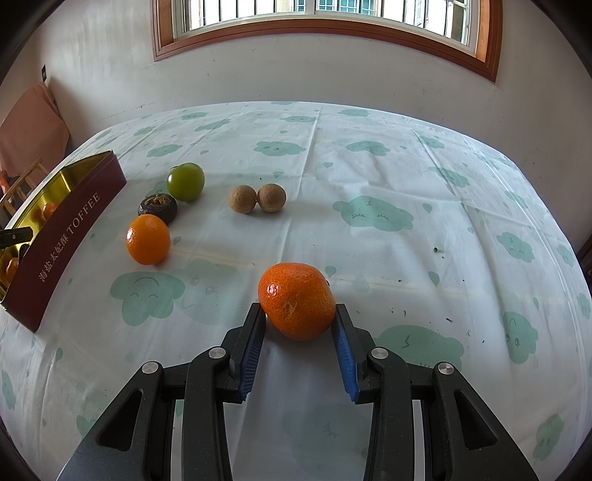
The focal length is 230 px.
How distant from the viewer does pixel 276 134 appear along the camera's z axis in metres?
0.29

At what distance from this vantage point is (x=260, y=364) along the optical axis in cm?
10.6

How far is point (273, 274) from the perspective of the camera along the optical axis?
0.348ft

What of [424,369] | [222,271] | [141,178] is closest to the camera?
[424,369]

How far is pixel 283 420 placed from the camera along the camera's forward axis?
87mm

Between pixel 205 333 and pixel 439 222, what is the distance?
20.5 cm

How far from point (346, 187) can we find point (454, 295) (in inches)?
5.28

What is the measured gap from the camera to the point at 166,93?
0.80 metres

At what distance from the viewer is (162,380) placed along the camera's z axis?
6.1cm

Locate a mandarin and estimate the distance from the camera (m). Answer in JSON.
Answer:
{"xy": [296, 300], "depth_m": 0.095}

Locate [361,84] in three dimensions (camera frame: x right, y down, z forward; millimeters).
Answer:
(238, -611, 651)

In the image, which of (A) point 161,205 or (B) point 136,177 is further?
(B) point 136,177

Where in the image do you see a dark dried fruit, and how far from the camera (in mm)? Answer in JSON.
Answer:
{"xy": [157, 207], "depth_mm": 161}

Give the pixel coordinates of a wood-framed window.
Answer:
(326, 28)

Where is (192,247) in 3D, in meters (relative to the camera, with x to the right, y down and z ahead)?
(-0.077, -0.002, 0.156)

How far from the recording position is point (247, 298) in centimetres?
13.2

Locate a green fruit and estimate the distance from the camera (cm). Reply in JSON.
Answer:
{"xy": [185, 181], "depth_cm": 17.4}

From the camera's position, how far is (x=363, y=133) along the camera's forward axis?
0.30 metres

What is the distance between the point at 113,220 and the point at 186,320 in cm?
15.8

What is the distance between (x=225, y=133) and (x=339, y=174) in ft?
0.65

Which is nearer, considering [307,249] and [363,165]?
[307,249]
